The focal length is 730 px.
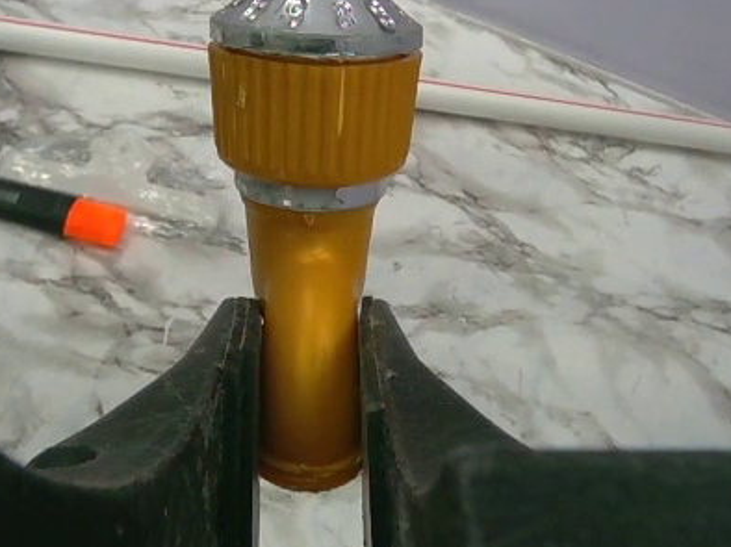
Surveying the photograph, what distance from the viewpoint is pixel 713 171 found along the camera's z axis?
621 millimetres

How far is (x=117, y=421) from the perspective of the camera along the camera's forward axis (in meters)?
0.086

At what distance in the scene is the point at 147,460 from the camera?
2.83 inches

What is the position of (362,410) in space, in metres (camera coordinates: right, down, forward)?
(-0.001, 0.022, 0.121)

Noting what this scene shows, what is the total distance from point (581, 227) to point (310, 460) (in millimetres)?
467

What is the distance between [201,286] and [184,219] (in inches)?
1.99

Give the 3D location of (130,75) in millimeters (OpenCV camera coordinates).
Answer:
(-181, -153, 544)

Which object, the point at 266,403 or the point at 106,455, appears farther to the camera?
the point at 266,403

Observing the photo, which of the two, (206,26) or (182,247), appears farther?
(206,26)

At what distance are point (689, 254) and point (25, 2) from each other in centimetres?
56.2

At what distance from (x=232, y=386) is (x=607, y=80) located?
0.634 metres

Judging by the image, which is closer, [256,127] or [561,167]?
[256,127]

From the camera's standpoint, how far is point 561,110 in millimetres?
599

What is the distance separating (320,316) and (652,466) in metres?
0.098

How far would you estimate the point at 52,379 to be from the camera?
16.27 inches

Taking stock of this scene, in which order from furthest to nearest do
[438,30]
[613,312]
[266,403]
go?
[438,30] > [613,312] > [266,403]

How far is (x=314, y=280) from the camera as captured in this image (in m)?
0.130

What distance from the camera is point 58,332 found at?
0.427m

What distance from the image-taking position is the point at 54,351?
42.2 centimetres

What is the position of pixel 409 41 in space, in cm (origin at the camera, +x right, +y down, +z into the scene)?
(0.7, -3.9, 12.0)

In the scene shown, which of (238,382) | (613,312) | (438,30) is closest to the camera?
(238,382)

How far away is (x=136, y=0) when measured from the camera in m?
0.589
